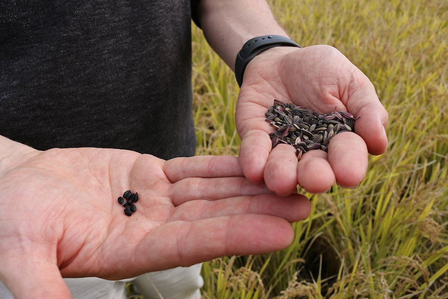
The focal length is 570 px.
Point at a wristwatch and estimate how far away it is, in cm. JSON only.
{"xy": [257, 50], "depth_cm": 56.4}
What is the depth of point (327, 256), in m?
0.655
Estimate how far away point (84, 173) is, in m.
0.465
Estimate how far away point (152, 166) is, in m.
0.469
